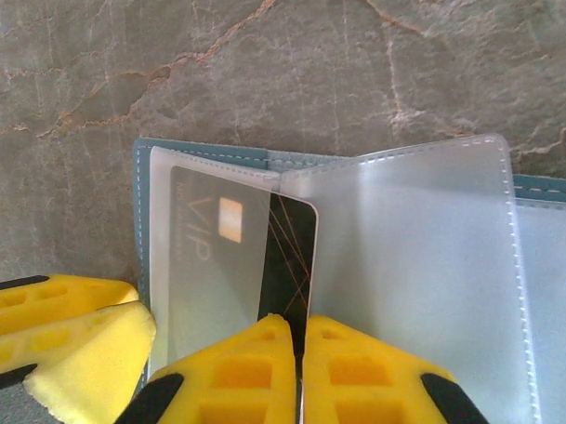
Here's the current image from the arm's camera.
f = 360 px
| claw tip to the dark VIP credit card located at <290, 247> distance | 0.024 metres |
